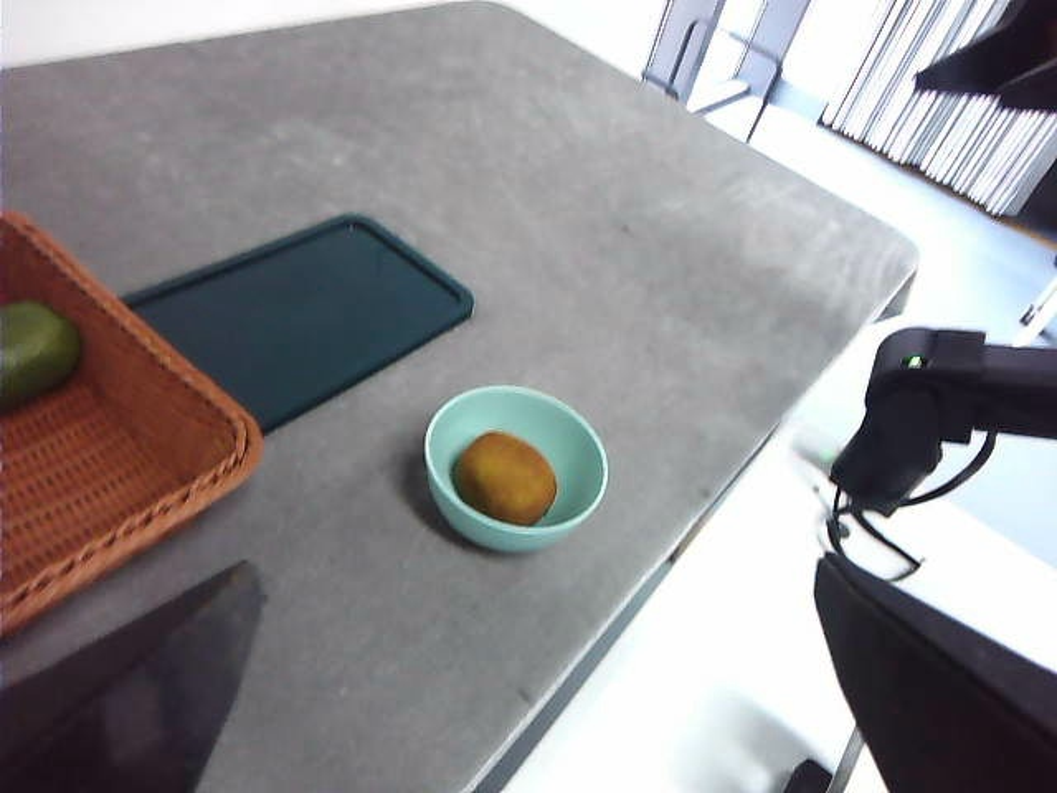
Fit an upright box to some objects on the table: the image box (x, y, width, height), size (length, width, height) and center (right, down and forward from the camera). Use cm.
- mint green bowl: [424, 385, 184, 167]; [11.8, 11.6, 5.0]; [-1.1, 5.6, 50.7] cm

